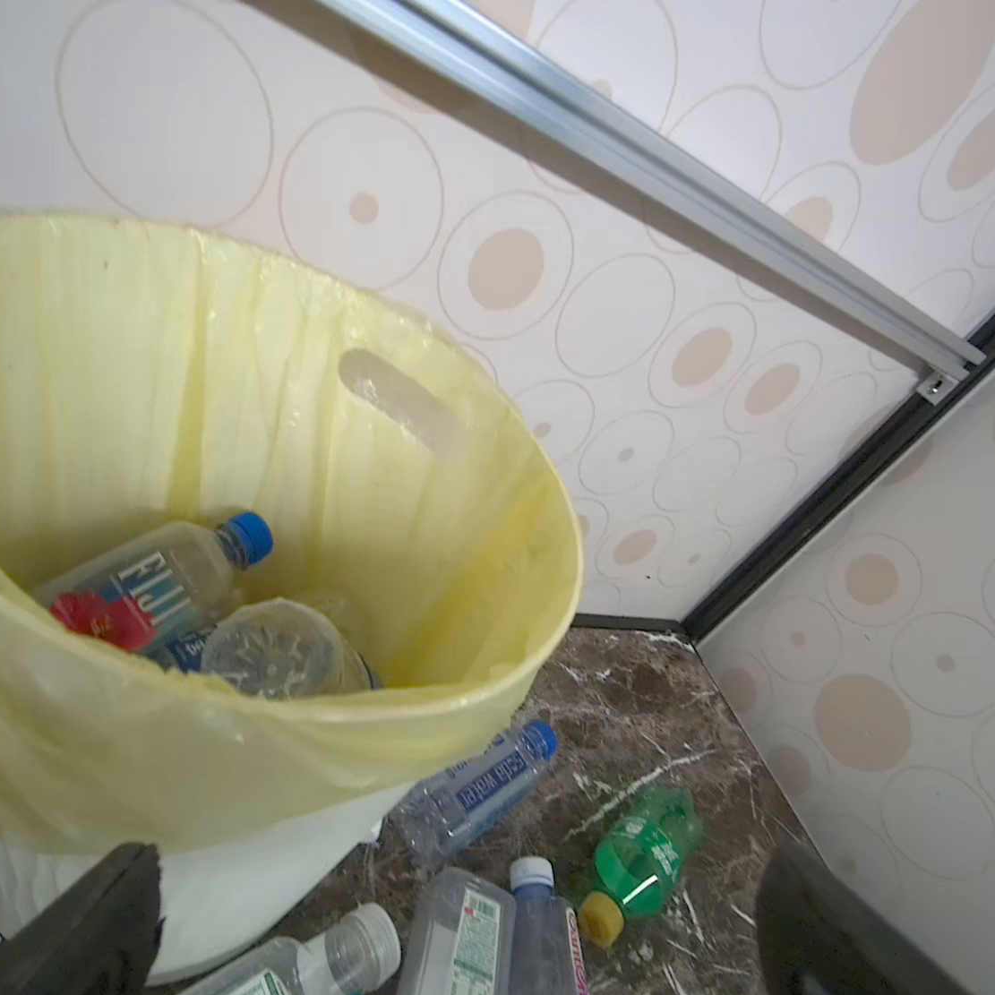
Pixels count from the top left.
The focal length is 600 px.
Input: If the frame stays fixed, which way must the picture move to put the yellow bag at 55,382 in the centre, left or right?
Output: Right.
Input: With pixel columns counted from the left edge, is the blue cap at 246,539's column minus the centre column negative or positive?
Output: Negative.
